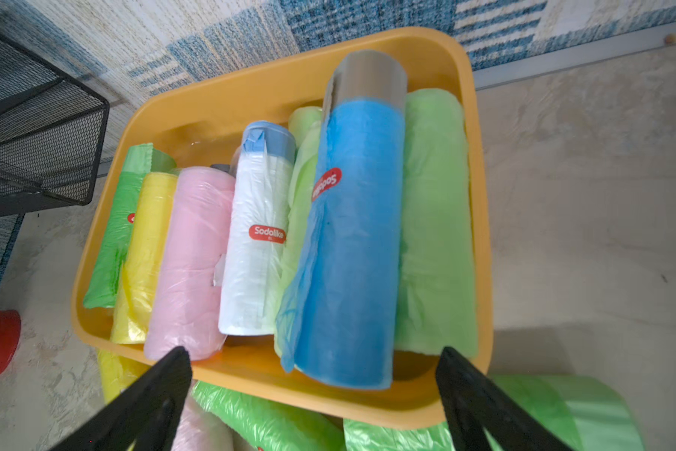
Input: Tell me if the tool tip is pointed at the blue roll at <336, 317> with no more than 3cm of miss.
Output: yep
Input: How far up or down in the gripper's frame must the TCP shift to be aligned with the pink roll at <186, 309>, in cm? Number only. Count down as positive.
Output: 4.2
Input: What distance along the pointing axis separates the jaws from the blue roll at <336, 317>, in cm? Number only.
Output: 1.6
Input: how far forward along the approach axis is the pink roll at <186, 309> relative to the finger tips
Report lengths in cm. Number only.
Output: 7.1
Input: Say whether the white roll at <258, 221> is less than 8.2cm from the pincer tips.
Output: nope
